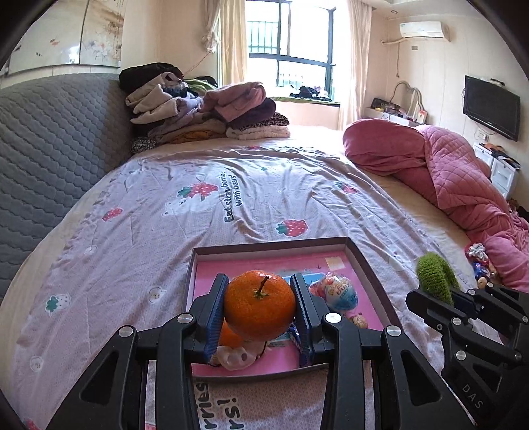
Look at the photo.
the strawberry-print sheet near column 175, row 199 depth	52.5 cm
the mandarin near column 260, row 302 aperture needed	3.5 cm
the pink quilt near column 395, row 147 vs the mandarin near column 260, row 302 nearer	The mandarin
